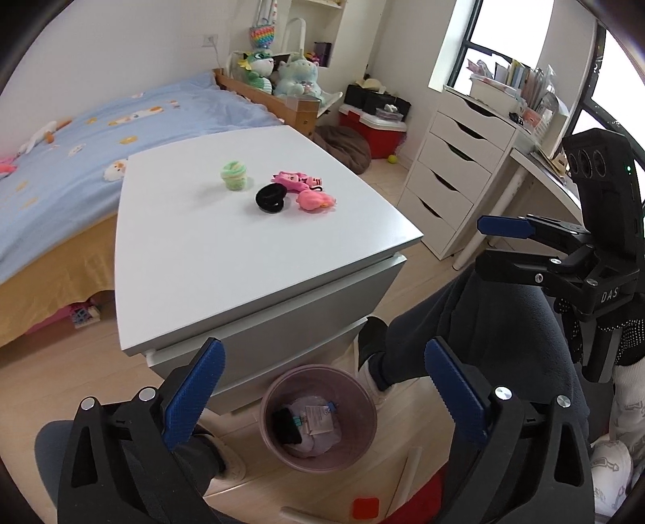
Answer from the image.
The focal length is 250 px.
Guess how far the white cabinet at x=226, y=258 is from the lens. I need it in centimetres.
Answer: 21.6 centimetres.
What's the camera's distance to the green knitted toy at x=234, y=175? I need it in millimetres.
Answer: 261 millimetres.
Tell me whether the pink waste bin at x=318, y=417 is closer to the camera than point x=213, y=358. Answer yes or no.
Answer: No.
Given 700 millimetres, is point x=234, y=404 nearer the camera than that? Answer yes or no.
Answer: Yes.
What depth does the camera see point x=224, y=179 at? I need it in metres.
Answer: 0.268 metres.
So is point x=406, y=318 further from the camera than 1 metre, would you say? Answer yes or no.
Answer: No.
